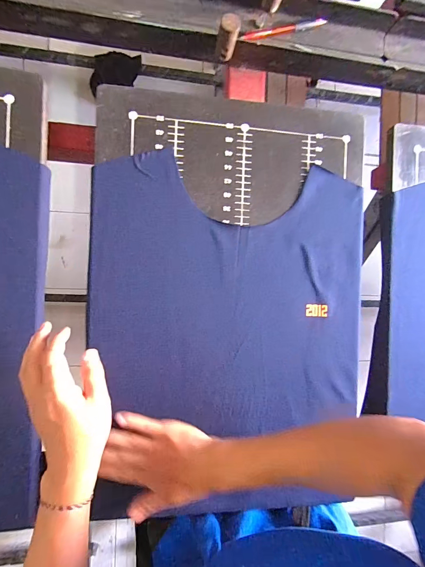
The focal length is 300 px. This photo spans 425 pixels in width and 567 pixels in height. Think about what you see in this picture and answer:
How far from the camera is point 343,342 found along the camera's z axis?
46.4 centimetres

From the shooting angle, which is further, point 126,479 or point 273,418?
point 273,418

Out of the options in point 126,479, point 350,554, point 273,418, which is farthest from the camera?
point 273,418

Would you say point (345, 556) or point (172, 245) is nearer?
point (345, 556)

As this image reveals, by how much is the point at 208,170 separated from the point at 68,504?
0.427 metres

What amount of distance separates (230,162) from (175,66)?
0.546 feet

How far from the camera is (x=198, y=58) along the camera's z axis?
449 millimetres

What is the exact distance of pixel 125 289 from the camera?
0.423 metres

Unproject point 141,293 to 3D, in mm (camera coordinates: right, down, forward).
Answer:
(-100, 15, 429)

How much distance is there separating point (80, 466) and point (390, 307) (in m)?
0.483

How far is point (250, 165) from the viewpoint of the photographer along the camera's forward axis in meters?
0.446

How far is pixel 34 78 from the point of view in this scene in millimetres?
396

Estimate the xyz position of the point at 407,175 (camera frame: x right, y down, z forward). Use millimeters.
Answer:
(318, -175, 493)

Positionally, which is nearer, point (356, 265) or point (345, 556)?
point (345, 556)

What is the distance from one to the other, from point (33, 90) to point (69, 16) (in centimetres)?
11.4

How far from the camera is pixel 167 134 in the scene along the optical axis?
1.405ft

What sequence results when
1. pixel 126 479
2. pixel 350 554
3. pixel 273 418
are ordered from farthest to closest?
pixel 273 418 → pixel 126 479 → pixel 350 554

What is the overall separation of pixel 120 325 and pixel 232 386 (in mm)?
184

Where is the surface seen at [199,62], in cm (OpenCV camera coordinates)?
(-2.0, -32.9, 45.1)

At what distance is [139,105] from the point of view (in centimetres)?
42.3

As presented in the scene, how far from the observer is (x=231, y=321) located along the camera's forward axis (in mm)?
441

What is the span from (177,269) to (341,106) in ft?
1.666

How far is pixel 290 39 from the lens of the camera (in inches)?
18.22
